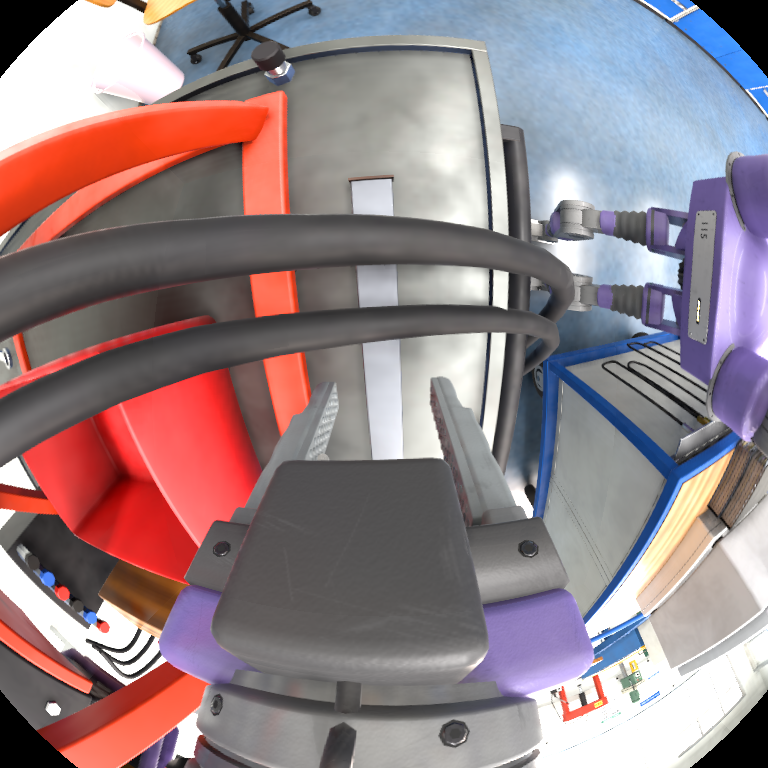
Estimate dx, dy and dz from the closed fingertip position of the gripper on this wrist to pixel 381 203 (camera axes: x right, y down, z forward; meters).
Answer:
(-0.001, -0.112, -0.016)

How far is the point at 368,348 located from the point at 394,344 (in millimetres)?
17

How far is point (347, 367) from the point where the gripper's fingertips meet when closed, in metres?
0.051

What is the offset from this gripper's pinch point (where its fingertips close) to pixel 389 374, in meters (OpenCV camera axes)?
(0.004, -0.011, 0.029)

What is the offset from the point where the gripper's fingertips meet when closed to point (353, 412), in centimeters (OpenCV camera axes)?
(-2.3, 1.7, 5.5)

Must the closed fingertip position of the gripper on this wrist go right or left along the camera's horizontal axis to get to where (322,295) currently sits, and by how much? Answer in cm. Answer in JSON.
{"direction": "left", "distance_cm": 4.1}

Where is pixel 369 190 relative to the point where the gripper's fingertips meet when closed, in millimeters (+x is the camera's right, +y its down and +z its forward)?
(-8, -120, -19)

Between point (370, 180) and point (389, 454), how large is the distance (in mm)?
192

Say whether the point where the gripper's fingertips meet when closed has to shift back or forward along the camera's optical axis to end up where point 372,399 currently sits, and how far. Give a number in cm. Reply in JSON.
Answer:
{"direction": "forward", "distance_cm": 3.7}

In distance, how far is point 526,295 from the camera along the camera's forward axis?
27.5cm

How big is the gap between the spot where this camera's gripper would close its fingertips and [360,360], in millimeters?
46

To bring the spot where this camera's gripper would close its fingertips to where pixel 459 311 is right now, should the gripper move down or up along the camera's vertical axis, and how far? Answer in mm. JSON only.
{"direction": "up", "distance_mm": 46}

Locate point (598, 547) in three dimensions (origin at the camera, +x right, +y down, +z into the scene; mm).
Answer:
(679, 518, 663)

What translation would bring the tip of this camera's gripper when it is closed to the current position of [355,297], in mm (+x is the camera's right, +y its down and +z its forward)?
(-19, -62, 20)

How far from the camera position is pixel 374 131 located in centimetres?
14.2

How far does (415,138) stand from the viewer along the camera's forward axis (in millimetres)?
143

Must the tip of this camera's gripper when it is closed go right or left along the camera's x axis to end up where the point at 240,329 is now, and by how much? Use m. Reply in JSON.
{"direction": "left", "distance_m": 0.052}

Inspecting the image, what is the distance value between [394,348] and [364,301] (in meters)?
0.036

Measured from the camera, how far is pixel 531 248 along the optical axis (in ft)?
0.522

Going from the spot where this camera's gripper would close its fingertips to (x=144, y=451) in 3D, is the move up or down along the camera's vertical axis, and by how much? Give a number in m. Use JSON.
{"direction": "down", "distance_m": 0.027}
